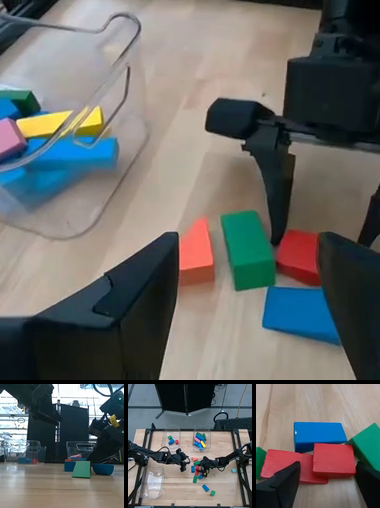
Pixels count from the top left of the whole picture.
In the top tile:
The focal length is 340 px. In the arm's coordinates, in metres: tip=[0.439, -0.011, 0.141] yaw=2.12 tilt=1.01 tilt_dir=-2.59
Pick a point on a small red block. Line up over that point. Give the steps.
Small red block: at (298, 257)
Where the gripper would land: (229, 358)
Error right in the picture ≈ 0.048 m
Error up in the picture ≈ 0.060 m
Picture right, in the arm's axes = (cos(yaw), sin(yaw)) = (cos(2.12), sin(2.12)) = (-0.522, 0.853)
Picture up, in the arm's axes = (-sin(yaw), cos(yaw)) = (-0.853, -0.522)
Move = error right × picture right + error up × picture up = 0.048 × (-0.522, 0.853) + 0.060 × (-0.853, -0.522) = (-0.076, 0.010) m
Goal = tip + move = (0.439, -0.011) + (-0.076, 0.010) = (0.363, -0.001) m
Distance to move = √((-0.076)² + 0.010²) = 0.077 m
Lined up to begin with (within 0.02 m)? 0.077 ≥ 0.02, so no
